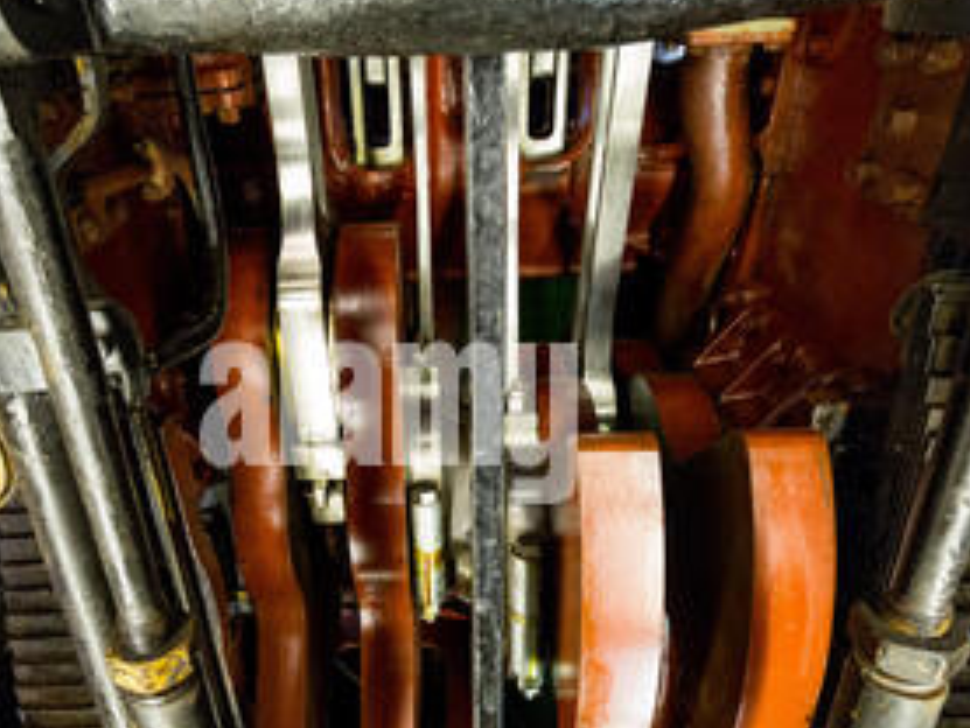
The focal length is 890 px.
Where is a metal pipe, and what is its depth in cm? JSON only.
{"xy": [64, 348], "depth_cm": 80.9}
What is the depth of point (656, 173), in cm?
151.8
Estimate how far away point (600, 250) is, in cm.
133.7
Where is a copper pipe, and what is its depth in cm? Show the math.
Position in the image: (709, 183)
Opposite edges: (677, 344), (730, 47)
Size in the image = sqrt((730 - 677)^2 + (344 - 47)^2) = 302 px
Physical size: about 49.3 cm
Depth = focal length * physical size / size in the image = 890 * 49.3 / 302 = 145.3 cm
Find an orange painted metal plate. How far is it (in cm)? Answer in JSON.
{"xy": [376, 498], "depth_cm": 144.5}
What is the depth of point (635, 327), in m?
1.783
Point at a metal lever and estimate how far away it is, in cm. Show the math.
Position in the image: (302, 292)
Opposite edges: (285, 57), (323, 523)
Size in the image = sqrt((323 - 285)^2 + (523 - 57)^2) = 468 px
Physical size: about 70.0 cm
Depth = focal length * physical size / size in the image = 890 * 70.0 / 468 = 133.1 cm
